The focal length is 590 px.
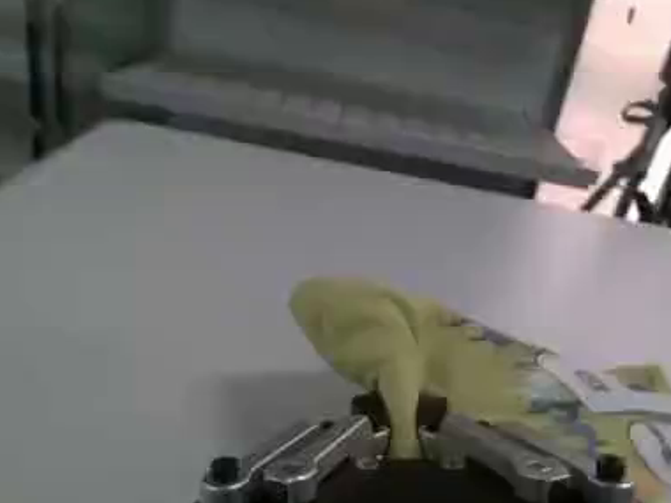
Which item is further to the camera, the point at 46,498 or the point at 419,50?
the point at 419,50

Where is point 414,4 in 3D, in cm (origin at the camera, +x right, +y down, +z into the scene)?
(17.3, -53.9, 127.4)

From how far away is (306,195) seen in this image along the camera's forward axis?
1.724ft

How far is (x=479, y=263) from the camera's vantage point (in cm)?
45.9

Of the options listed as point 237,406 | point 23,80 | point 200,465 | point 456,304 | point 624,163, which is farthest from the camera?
point 624,163

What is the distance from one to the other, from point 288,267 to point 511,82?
1.106m

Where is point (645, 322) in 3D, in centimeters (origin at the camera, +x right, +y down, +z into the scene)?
(23.0, 5.3, 41.9)

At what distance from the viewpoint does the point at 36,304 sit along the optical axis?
31.4 cm

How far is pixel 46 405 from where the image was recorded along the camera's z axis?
252mm

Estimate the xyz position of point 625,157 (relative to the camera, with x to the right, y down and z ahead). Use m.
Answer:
(0.698, -0.225, 1.367)

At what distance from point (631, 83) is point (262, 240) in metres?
1.234

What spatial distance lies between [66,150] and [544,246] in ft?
1.412

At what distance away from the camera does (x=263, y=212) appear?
0.473 m

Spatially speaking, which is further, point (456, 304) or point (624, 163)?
point (624, 163)

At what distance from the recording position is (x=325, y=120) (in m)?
1.045

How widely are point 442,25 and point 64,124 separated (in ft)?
2.644

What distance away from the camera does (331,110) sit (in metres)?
1.105

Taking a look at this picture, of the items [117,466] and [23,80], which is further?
[23,80]

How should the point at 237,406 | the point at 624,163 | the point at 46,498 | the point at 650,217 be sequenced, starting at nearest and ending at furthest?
the point at 46,498 → the point at 237,406 → the point at 650,217 → the point at 624,163

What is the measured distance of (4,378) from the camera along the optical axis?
262 mm

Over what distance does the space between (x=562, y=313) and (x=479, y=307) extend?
0.065 metres

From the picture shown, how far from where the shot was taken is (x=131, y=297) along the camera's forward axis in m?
0.336

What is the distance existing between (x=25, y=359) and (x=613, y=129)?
143.2 cm
